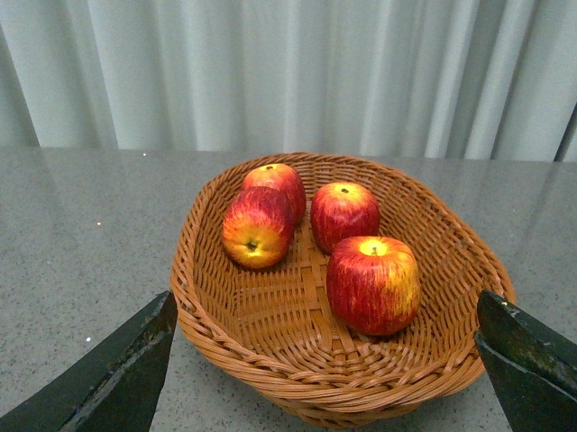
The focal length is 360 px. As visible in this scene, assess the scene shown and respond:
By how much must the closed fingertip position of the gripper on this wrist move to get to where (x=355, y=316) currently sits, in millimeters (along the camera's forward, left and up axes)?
(148, -38, -45)

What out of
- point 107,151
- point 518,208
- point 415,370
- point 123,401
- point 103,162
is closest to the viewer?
point 123,401

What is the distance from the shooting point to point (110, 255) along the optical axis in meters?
0.376

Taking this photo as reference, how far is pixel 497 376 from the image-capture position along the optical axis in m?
0.089

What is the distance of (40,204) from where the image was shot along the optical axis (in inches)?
18.70

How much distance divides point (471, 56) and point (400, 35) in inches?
4.91

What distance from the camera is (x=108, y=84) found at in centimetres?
61.0

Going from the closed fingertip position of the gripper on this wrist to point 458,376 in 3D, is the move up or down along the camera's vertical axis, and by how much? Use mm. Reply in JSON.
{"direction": "down", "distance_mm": 55}

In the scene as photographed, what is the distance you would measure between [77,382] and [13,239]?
0.427 meters

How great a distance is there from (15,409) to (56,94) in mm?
728

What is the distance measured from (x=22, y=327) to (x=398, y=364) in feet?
0.960

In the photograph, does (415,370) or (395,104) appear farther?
(395,104)

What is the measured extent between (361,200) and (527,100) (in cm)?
49.2

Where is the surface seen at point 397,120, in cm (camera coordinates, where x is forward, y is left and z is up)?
(65.9, -20.0, 18.6)

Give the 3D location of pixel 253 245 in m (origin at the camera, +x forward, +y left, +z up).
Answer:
(0.315, 0.030, -0.021)

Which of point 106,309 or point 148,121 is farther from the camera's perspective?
point 148,121

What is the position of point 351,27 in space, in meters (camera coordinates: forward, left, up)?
(0.593, -0.105, 0.322)

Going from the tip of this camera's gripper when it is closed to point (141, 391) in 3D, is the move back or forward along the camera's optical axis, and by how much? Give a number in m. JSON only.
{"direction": "back", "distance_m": 0.022}

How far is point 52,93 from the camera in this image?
0.631 metres

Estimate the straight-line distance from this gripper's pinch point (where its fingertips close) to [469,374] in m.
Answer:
0.122

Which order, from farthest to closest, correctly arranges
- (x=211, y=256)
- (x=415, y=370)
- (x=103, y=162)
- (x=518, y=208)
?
1. (x=103, y=162)
2. (x=518, y=208)
3. (x=211, y=256)
4. (x=415, y=370)

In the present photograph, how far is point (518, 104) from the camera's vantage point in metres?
0.635

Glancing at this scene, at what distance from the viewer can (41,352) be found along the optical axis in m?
0.265

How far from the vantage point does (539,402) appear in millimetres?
77

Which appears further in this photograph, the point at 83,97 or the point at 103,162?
the point at 83,97

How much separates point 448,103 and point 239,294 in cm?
51.4

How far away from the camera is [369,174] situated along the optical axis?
43.5 cm
